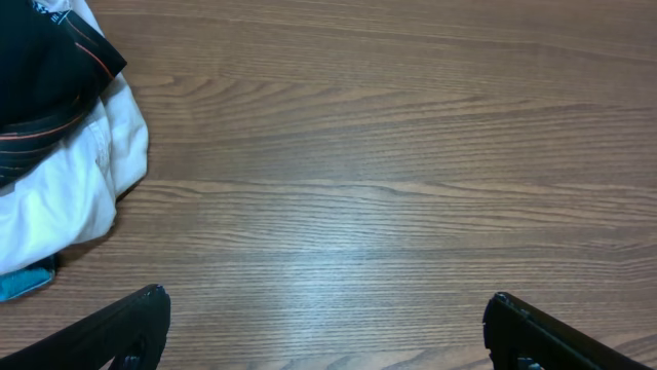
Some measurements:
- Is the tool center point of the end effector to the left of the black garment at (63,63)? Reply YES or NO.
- NO
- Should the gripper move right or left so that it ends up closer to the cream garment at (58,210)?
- left
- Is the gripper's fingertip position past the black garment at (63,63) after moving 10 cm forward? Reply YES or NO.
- NO
